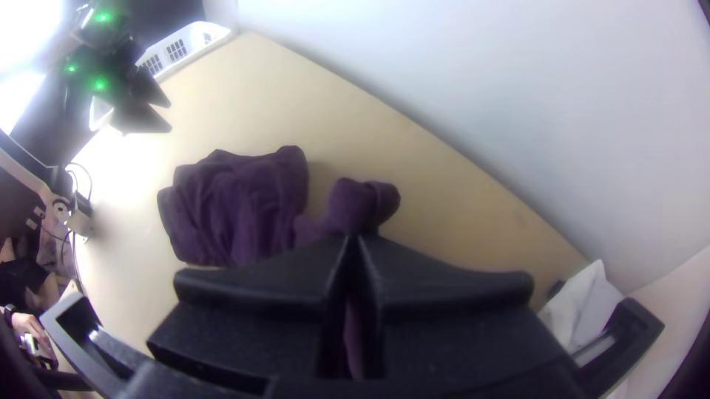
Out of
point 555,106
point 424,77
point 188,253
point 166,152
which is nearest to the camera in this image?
point 188,253

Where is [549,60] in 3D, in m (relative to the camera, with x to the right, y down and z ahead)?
(0.336, -0.190, 0.315)

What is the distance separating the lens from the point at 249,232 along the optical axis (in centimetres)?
29.8

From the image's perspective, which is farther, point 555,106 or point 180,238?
point 555,106

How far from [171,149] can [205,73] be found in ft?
0.846

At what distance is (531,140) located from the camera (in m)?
0.429

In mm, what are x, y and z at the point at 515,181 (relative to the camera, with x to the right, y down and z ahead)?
(372, 28, 506)

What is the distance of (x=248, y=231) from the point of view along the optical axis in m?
0.299

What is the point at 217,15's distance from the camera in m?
1.073

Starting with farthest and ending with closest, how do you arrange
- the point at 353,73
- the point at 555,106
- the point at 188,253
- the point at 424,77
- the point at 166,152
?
the point at 353,73 > the point at 424,77 > the point at 166,152 > the point at 555,106 > the point at 188,253

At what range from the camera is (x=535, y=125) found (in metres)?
0.404

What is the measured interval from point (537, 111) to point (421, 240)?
1.088 feet

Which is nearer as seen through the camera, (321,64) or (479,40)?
(479,40)

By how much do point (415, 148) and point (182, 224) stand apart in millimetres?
413

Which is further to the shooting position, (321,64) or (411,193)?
(321,64)

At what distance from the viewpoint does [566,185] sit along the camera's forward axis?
0.409 meters

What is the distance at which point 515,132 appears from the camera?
446mm

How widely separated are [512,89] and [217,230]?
549mm

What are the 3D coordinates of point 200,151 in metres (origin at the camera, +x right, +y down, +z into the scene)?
(-0.296, -0.034, 0.419)

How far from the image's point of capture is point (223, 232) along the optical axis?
29.8 cm

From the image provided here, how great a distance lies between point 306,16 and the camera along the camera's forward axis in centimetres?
65.6

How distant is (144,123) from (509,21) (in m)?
0.590

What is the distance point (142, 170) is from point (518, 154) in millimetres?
792
